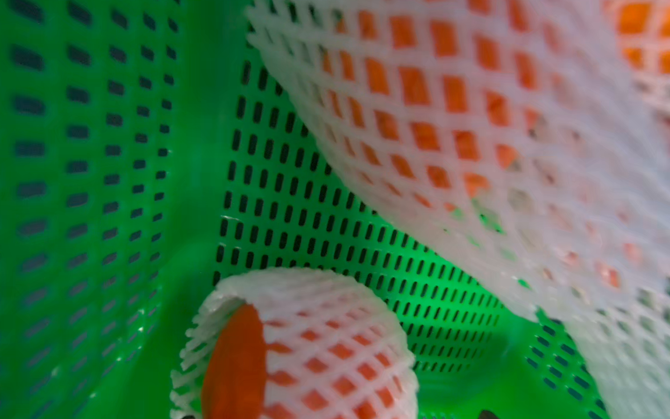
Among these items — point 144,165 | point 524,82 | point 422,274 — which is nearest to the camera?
point 524,82

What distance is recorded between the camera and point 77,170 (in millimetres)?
71

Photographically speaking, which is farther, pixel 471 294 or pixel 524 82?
pixel 471 294

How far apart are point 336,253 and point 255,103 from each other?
0.238 feet

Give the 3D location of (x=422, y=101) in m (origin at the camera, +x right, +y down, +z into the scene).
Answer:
(0.021, -0.023, 0.074)

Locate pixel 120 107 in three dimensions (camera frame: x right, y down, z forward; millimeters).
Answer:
(-56, -25, 82)

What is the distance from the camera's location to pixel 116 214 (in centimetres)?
8.8

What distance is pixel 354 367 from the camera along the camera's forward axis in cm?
8.6

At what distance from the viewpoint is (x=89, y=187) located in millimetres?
76

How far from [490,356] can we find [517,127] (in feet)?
0.534

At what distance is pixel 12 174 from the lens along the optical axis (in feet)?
0.185

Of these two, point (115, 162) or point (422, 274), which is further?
point (422, 274)

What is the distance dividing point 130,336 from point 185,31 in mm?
102

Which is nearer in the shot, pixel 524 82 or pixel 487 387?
pixel 524 82

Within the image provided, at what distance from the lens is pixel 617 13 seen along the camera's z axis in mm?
74

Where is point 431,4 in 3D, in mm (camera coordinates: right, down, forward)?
(20, -40, 67)

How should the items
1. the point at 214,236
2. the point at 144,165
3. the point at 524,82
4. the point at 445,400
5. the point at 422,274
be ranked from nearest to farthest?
the point at 524,82, the point at 144,165, the point at 214,236, the point at 422,274, the point at 445,400

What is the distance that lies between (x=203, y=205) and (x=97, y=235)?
4.9 cm

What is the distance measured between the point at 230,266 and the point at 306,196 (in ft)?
0.153

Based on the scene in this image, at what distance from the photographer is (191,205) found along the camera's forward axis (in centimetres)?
12.7

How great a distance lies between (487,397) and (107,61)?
0.745ft

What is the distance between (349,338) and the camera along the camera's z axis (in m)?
0.092

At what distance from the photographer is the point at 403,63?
73 millimetres
